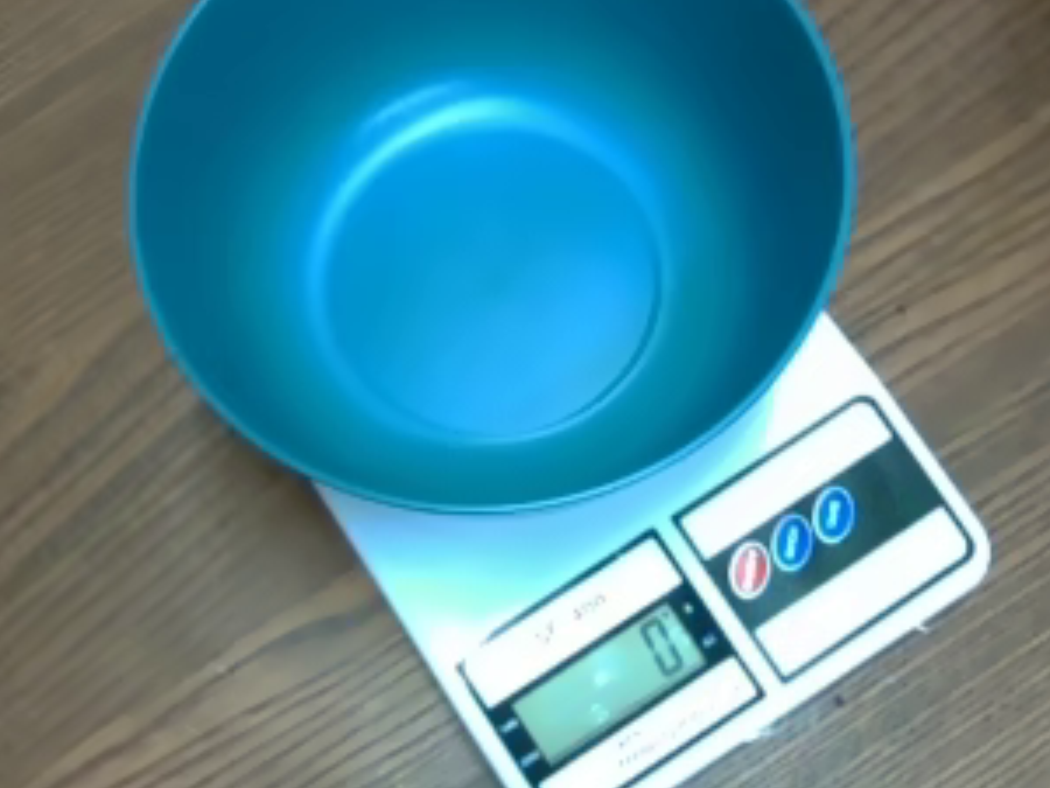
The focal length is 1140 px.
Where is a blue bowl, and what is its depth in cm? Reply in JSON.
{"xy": [495, 197], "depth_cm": 33.2}
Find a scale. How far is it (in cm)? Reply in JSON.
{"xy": [743, 600], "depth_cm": 31.8}
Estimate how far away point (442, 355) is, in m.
0.325
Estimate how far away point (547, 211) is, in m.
0.330
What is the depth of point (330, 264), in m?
0.330
